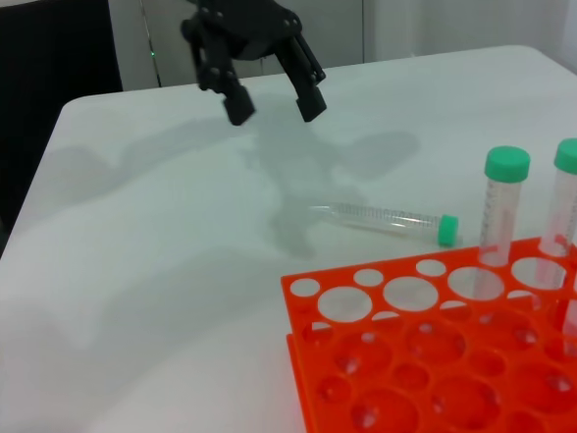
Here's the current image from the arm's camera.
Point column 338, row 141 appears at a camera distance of 26.8 inches.
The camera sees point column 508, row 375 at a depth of 12.9 inches.
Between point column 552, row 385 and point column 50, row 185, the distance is 20.8 inches.
